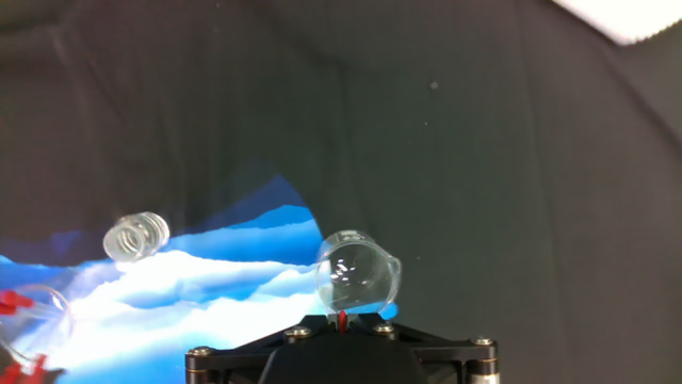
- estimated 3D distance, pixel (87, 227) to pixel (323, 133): 27.8 cm.
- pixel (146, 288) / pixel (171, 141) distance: 16.6 cm.
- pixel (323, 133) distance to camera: 54.2 cm.
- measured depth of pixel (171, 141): 52.8 cm.
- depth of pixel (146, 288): 54.0 cm.
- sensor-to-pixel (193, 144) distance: 53.0 cm.
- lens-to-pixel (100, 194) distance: 52.7 cm.
